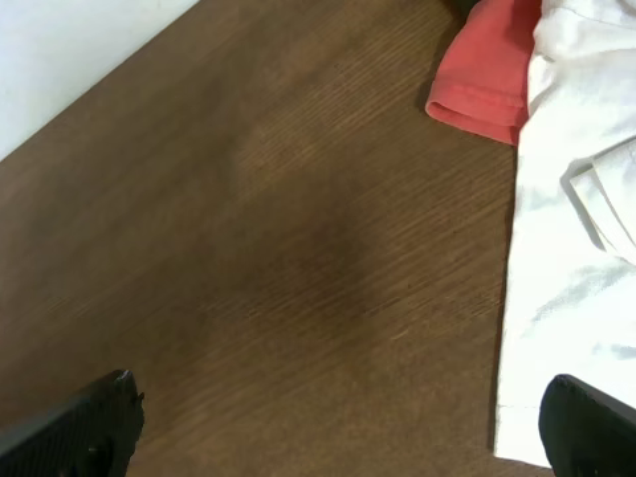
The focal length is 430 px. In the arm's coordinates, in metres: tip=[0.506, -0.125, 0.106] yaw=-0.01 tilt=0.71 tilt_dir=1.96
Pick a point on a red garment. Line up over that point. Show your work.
Red garment: at (478, 93)
Spot straight below the gripper: (417, 362)
Gap right in the image ≈ 0.034 m
Gap up in the image ≈ 0.124 m
Image right, in the arm's axes = (cos(yaw), sin(yaw)) = (cos(-0.01), sin(-0.01)) = (1.000, -0.010)
Image up, in the arm's axes = (-sin(yaw), cos(yaw)) = (0.010, 1.000)
Move = gap right × image right + gap up × image up = 0.034 × (1.000, -0.010) + 0.124 × (0.010, 1.000) = (0.035, 0.124) m
Target = tip + move = (0.506, -0.125) + (0.035, 0.124) = (0.541, -0.001) m
Length of the move = √(0.035² + 0.124²) = 0.129 m
Lined up already (within 0.02 m)? 0.129 ≥ 0.02, so no
